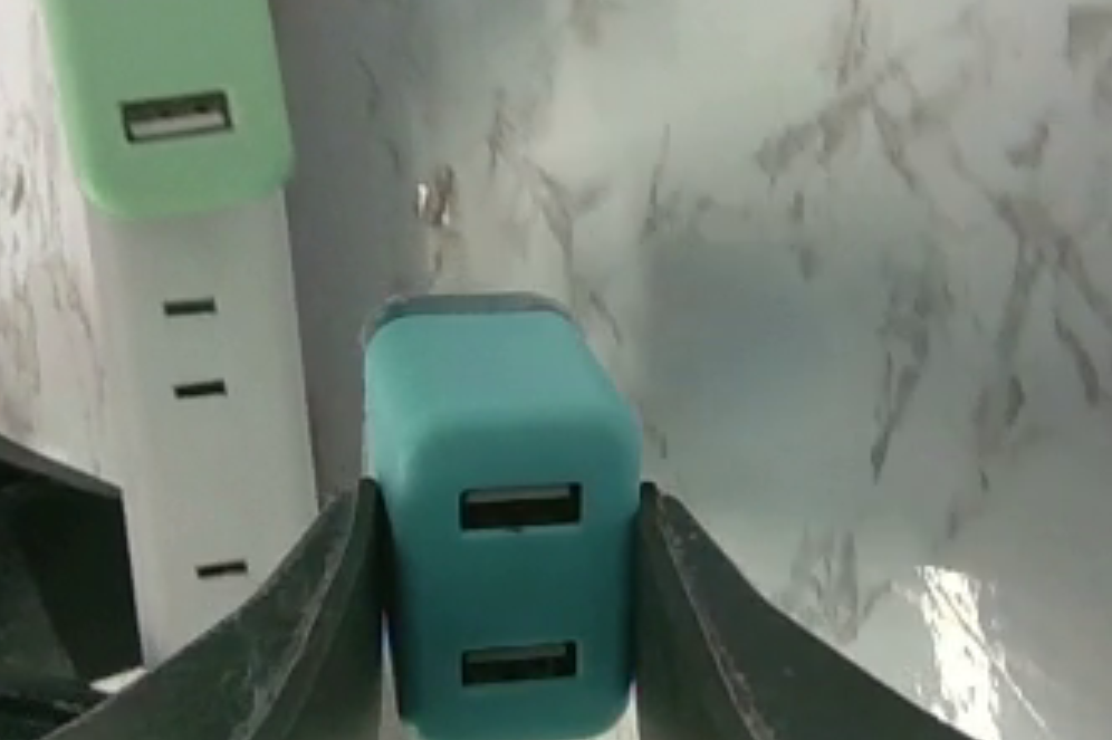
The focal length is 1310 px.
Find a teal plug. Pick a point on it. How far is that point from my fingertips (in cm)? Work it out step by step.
Where the fingertips would meet: at (513, 524), depth: about 14.9 cm
Teal plug: at (504, 436), depth: about 13.6 cm
Forward = object depth - fingertip depth = 13.6 - 14.9 = -1.3 cm
Right of the fingertips: about -0.1 cm
Down from the fingertips: about -1.1 cm
Straight-line distance = sqrt(forward^2 + right^2 + down^2) = sqrt((-1.3)^2 + (-0.1)^2 + (-1.1)^2) = 1.7 cm
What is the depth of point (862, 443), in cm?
15.2
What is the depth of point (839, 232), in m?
0.150
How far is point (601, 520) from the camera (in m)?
0.138
